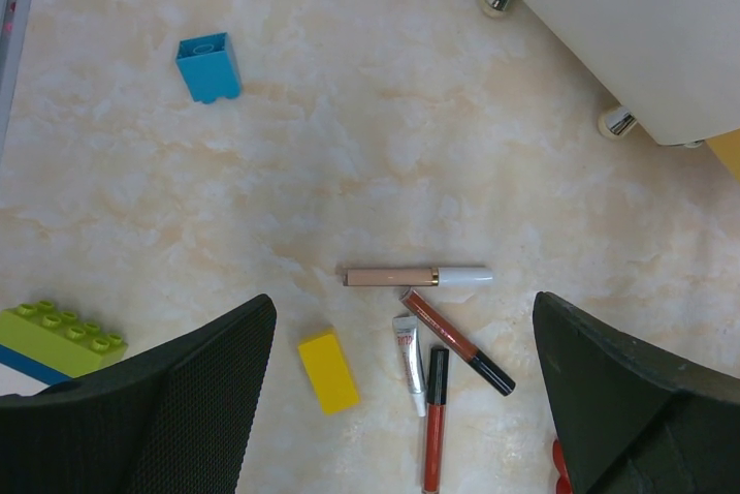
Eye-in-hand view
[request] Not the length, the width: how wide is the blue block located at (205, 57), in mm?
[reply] 35 mm
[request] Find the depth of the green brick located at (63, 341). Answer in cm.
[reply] 26.6 cm
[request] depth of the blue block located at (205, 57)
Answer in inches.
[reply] 10.8 in
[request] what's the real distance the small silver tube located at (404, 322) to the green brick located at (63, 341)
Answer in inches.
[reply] 8.3 in
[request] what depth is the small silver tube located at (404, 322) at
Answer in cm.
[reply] 31.5 cm
